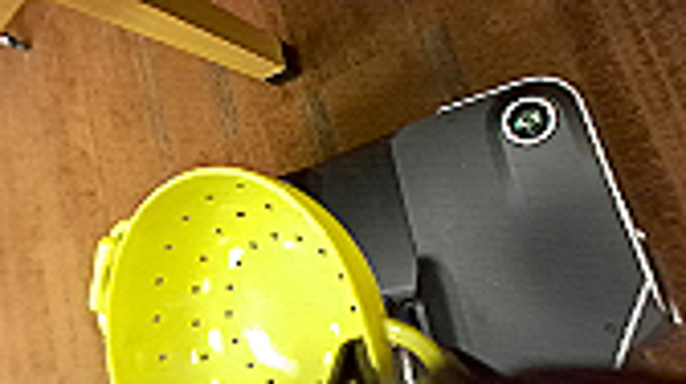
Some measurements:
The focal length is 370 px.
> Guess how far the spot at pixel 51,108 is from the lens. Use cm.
170.2 cm.
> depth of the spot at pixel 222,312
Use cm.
17.6 cm.
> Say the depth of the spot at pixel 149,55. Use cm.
127.8 cm.
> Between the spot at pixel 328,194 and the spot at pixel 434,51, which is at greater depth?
The spot at pixel 434,51.
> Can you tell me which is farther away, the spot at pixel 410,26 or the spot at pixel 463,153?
The spot at pixel 410,26.
